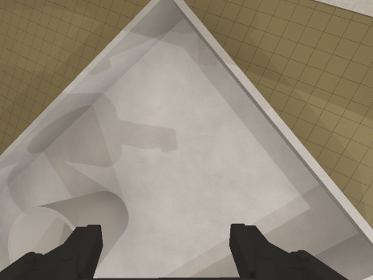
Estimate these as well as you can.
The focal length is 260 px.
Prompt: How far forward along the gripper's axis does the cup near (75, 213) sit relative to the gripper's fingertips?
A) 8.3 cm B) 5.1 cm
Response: B)

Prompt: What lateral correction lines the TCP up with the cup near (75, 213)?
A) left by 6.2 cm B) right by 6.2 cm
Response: A)

